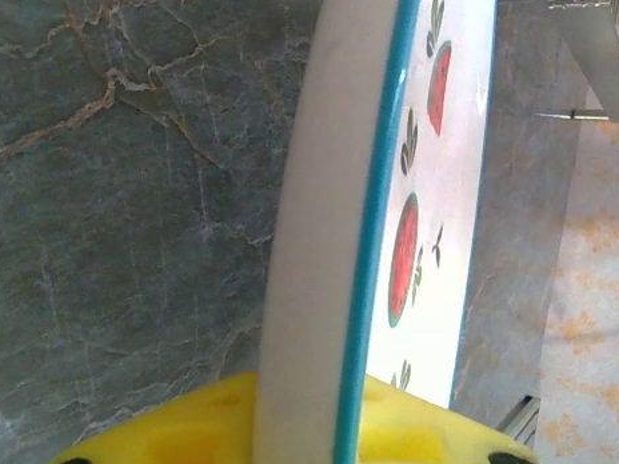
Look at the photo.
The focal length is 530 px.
Q1. Which is the far one, the spot at <591, 379> or the plate at <312, 214>?
A1. spot at <591, 379>

Q2. which of the spot at <531, 444> and the spot at <551, 263> does the camera see from farther away
A2. spot at <531, 444>

Q3. What's the z-distance of the spot at <39, 186> from the camera in millimeters?
A3. 115

Q4. Give me the direct distance from the plate at <312, 214> to the spot at <531, 444>. (in millimeters)
A4. 812

Q5. Compute the depth of the spot at <603, 407> in camera coordinates. (in millimeters)
A5. 709

